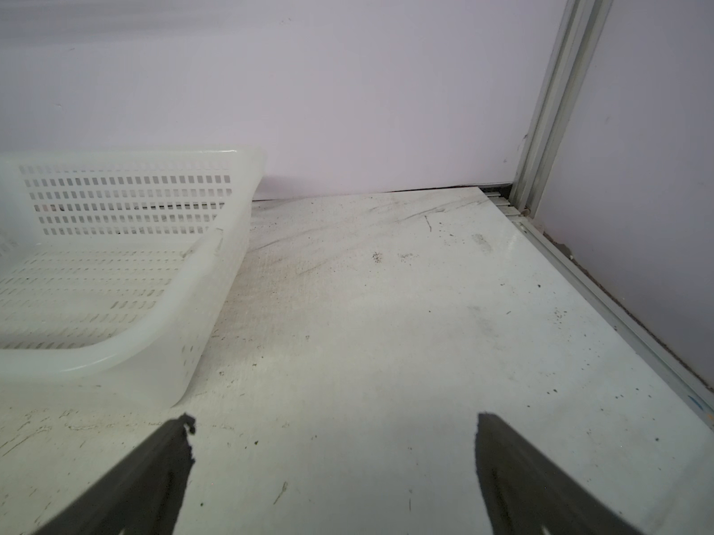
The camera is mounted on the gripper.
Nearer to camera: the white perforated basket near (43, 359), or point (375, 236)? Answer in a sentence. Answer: Measured from the camera, the closer of the white perforated basket near (43, 359) and point (375, 236) is the white perforated basket near (43, 359).
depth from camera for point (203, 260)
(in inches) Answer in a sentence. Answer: The z-distance from the camera to point (203, 260) is 6.4 in.
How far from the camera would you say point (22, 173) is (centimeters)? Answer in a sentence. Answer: Measured from the camera, point (22, 173) is 30.6 cm away.
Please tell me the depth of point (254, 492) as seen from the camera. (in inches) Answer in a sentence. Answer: Point (254, 492) lies at roughly 6.8 in from the camera.
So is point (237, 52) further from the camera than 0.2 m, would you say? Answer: yep
